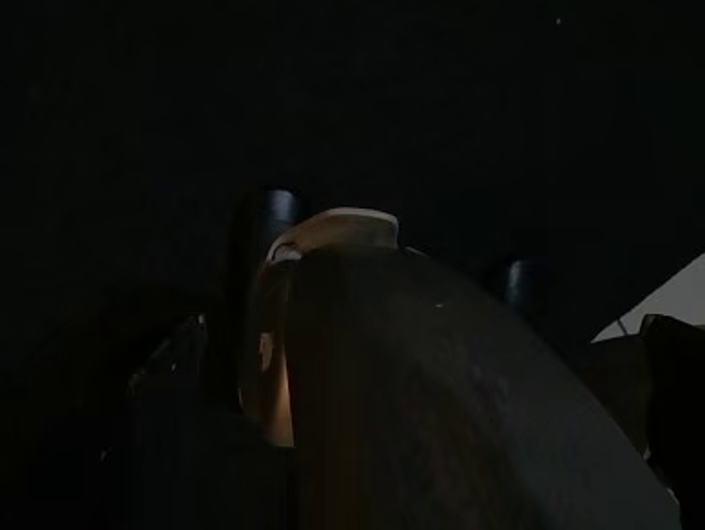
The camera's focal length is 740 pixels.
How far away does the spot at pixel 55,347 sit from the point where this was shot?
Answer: 62.4 centimeters
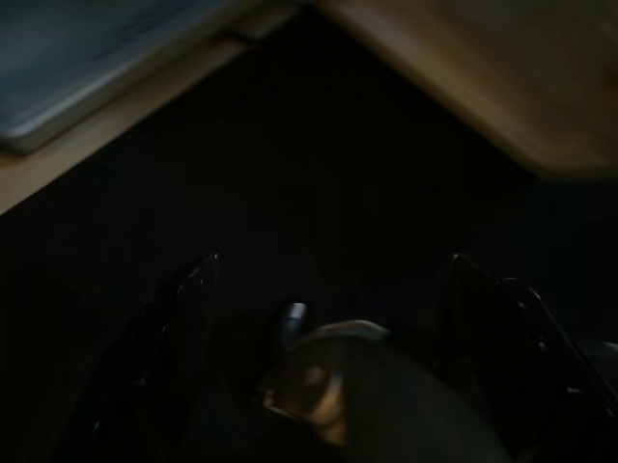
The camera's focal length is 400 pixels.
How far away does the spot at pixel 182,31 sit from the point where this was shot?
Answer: 60.0 centimeters
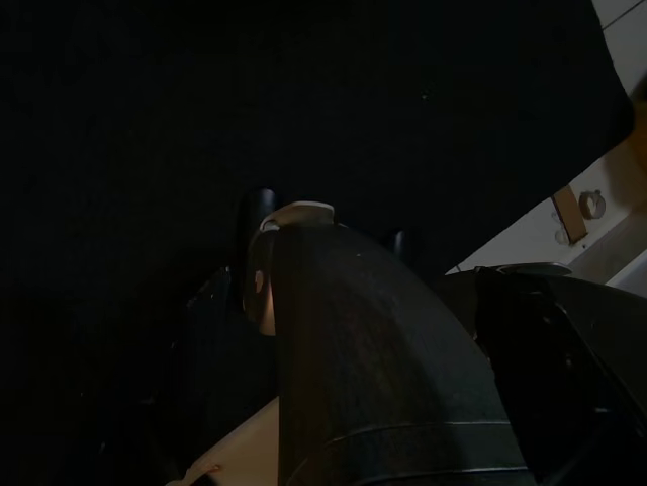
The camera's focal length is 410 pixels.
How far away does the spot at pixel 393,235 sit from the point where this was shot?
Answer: 71.1 centimeters
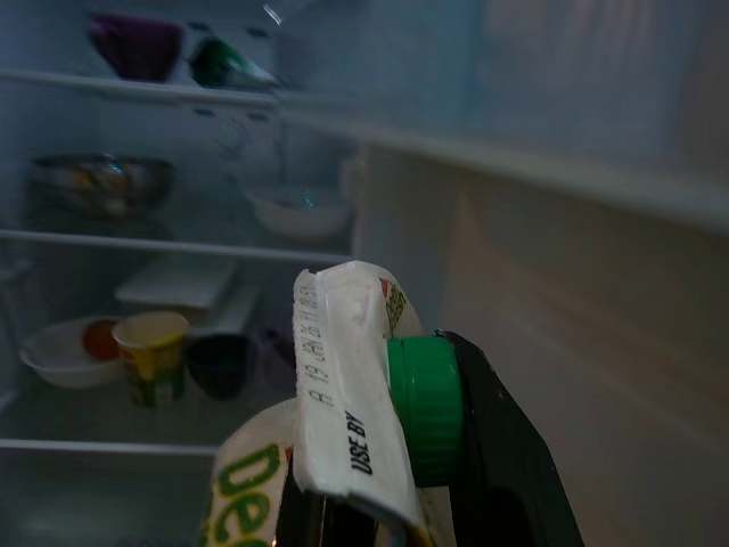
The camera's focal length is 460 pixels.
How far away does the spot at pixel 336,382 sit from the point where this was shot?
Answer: 6.7 centimeters
